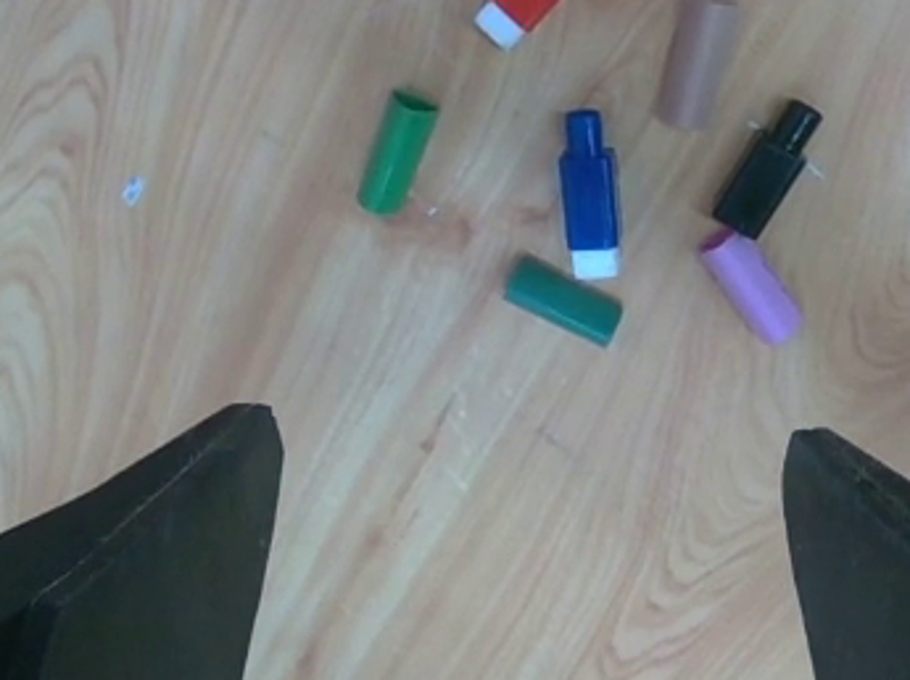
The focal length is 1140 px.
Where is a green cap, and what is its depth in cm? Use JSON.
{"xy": [544, 293], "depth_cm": 29.3}
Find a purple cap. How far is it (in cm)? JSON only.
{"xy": [729, 254], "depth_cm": 28.0}
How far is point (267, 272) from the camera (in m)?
0.315
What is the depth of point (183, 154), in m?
0.306
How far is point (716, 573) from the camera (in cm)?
32.5
